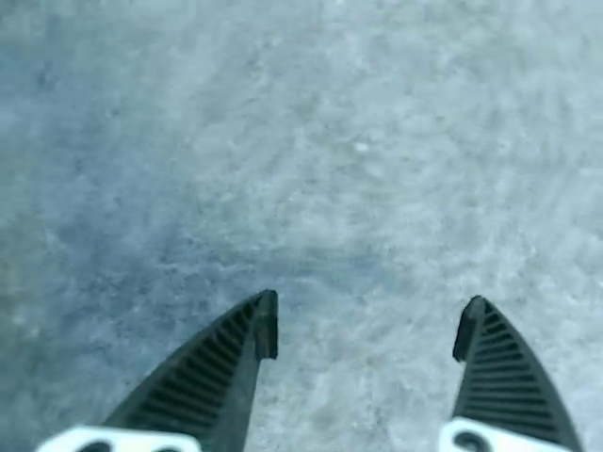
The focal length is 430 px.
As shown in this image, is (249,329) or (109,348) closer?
(249,329)

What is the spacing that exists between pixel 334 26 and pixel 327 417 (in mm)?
154

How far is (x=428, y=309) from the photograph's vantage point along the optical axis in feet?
0.522

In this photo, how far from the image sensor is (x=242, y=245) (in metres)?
0.160

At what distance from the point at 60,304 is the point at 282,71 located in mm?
122

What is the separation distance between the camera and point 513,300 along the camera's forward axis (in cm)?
16.1

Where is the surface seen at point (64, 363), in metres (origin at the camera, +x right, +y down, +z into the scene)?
(-0.081, 0.049, 0.150)

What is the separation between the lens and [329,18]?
0.181 meters

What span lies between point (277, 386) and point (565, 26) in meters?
0.193

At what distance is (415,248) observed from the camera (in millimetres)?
163

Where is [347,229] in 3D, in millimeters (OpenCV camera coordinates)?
(19, 3, 164)

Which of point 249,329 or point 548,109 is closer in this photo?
point 249,329

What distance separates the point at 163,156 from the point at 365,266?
8.8cm

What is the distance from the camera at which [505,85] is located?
0.179 meters

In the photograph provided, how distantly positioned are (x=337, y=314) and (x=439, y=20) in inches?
5.18

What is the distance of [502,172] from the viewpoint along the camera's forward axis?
0.561ft

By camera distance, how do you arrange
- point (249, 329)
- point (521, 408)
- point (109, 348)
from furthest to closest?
point (109, 348)
point (249, 329)
point (521, 408)

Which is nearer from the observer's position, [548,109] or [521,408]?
[521,408]

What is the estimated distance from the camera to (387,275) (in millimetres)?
161

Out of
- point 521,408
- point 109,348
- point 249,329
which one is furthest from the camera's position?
point 109,348

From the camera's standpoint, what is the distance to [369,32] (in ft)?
0.594

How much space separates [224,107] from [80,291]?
3.44 inches

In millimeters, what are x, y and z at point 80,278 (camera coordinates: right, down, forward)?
(-79, 20, 155)
